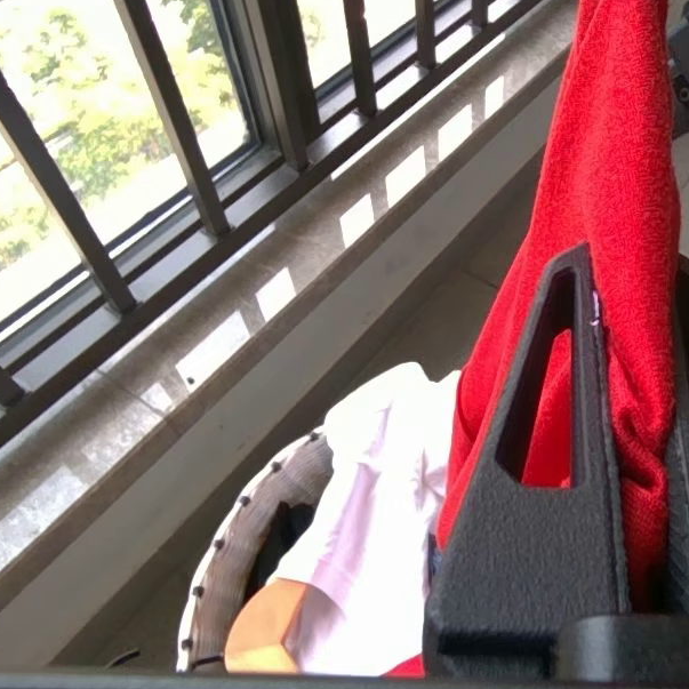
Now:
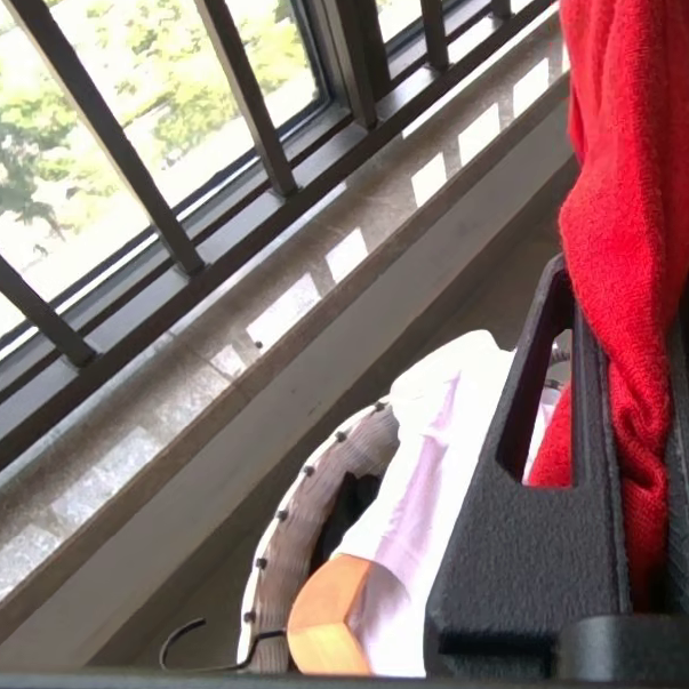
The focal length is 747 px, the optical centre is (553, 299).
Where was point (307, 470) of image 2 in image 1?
[243, 499]
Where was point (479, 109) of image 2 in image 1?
[405, 152]
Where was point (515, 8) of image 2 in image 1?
[440, 58]
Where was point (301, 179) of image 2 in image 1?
[233, 219]
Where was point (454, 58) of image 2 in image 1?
[382, 105]
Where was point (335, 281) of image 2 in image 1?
[266, 318]
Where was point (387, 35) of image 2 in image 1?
[317, 81]
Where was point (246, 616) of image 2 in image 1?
[183, 643]
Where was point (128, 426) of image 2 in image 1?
[56, 464]
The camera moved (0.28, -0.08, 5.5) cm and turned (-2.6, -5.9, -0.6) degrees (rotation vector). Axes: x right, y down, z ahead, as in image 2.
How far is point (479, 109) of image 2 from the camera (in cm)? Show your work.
Match in image 1: (405, 152)
Lens distortion: small
Corrected for the turn = (405, 152) rotated by (2.6, 5.9, 0.6) degrees = (484, 118)
Parallax in y = 118 - 109 = 9 px, too small to triangulate
Depth ≈ 100.3 cm
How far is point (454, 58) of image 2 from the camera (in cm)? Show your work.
Match in image 1: (382, 105)
Lens distortion: small
Corrected for the turn = (382, 105) rotated by (2.6, 5.9, 0.6) degrees = (462, 71)
Parallax in y = 71 - 58 = 13 px
Pixels from centre = 71 - 299 = -228 px
Depth = (focal length × move down - pixels from centre × move ahead) / parallax = (747 × (-0.08) - (-228) × 5.5) / 13 = (-59.76 - (-1254)) / 13 = 1194.24 / 13 = 91.9 cm
